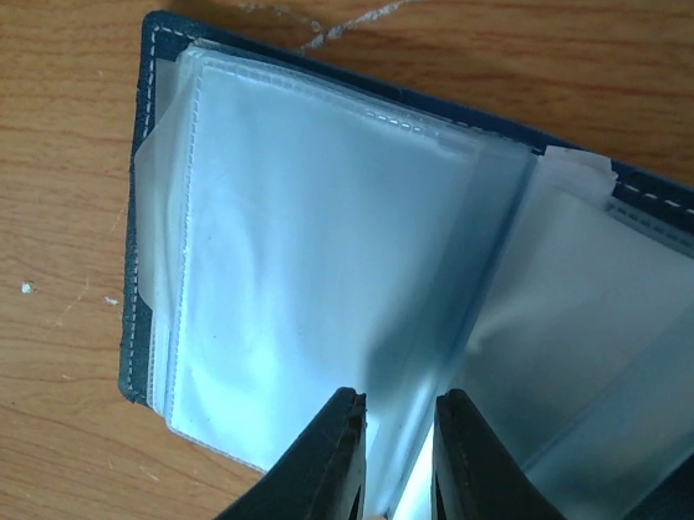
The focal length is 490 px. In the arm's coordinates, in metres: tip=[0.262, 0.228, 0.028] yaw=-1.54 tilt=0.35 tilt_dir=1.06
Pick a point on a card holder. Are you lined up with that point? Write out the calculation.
Card holder: pixel (445, 287)
Spot straight below the gripper: (405, 407)
Offset right in the image ≈ 0.009 m
Offset up in the image ≈ 0.028 m
Image right, in the arm's axes = (cos(yaw), sin(yaw)) = (cos(-1.54), sin(-1.54)) = (0.031, -1.000)
Image up, in the arm's axes = (-sin(yaw), cos(yaw)) = (1.000, 0.031)
Move = offset right · image right + offset up · image up = 0.009 · (0.031, -1.000) + 0.028 · (1.000, 0.031) = (0.028, -0.008) m
Target = tip + move = (0.262, 0.228) + (0.028, -0.008) = (0.290, 0.220) m
Distance to move = √(0.028² + (-0.008)²) = 0.029 m
Lined up (within 0.02 m)? 0.029 ≥ 0.02, so no
